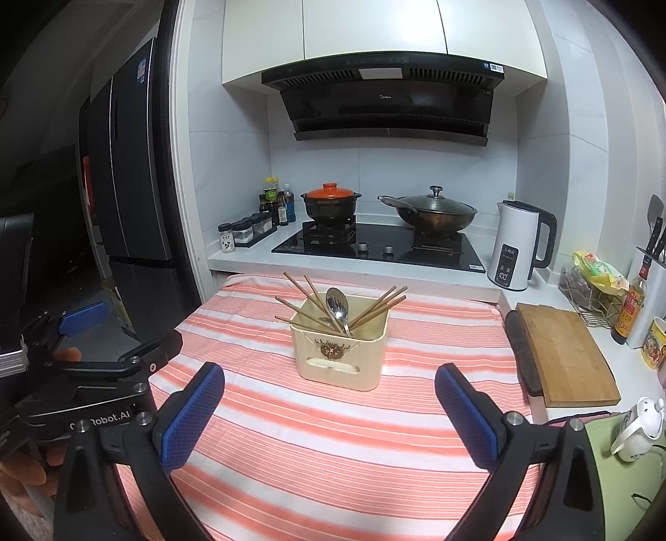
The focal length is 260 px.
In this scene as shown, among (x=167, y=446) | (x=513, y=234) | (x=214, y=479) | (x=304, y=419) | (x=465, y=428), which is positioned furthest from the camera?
(x=513, y=234)

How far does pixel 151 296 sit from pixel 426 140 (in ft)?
5.06

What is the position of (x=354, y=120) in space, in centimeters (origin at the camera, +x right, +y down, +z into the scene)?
(11.0, -71.7, 93.0)

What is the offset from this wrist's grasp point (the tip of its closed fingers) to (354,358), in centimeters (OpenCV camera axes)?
(4.0, 7.6, 26.9)

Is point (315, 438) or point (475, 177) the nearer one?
point (315, 438)

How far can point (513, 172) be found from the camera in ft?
2.85

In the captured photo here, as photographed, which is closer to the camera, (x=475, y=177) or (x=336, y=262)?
(x=336, y=262)

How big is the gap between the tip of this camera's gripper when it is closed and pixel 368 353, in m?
0.27

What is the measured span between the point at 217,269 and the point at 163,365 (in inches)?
33.87

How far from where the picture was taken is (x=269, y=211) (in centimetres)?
118.3

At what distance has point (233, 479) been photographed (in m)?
0.28

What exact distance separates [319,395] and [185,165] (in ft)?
2.74

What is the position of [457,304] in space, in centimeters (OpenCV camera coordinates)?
(35.7, 4.7, 64.6)

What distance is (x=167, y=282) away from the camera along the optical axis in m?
0.97

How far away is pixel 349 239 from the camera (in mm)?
980

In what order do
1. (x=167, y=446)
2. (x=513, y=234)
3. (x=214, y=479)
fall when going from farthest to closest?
(x=513, y=234)
(x=214, y=479)
(x=167, y=446)

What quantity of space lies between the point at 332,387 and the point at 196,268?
0.71 meters

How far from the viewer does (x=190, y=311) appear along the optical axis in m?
1.00

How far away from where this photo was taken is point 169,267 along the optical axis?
94.1 cm

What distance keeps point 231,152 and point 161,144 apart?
0.34 meters

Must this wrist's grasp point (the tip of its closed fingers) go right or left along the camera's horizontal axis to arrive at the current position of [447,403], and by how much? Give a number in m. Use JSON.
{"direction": "right", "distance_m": 0.054}

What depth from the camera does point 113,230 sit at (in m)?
1.03

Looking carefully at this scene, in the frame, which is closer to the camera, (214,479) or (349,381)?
(214,479)

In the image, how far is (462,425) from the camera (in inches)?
3.33

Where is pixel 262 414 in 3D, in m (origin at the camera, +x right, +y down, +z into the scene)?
(-0.113, 0.219, 0.392)

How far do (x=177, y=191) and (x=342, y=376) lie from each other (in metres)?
0.81

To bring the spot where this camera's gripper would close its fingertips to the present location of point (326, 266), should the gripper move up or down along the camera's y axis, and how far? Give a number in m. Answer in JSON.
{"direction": "up", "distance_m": 0.102}
